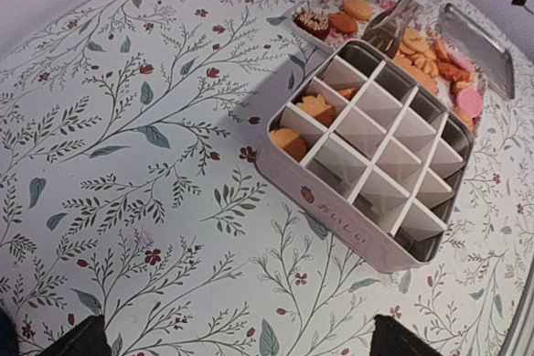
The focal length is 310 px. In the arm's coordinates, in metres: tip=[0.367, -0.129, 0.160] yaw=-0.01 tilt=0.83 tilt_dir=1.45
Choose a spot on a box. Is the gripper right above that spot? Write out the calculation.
Box: pixel (379, 177)
Going straight down, the gripper lands at: (217, 314)
Gap right in the picture ≈ 0.131 m
Gap up in the picture ≈ 0.105 m
Picture right, in the arm's axes = (cos(yaw), sin(yaw)) = (cos(-0.01), sin(-0.01)) = (1.000, -0.010)
Picture up, in the arm's axes = (-sin(yaw), cos(yaw)) = (0.010, 1.000)
Move = gap right · picture right + gap up · picture up = 0.131 · (1.000, -0.010) + 0.105 · (0.010, 1.000) = (0.132, 0.104) m
Target = tip + move = (0.367, -0.129) + (0.132, 0.104) = (0.499, -0.025) m
Distance to move = √(0.132² + 0.104²) = 0.168 m
Lined up (within 0.02 m)? 0.168 ≥ 0.02, so no
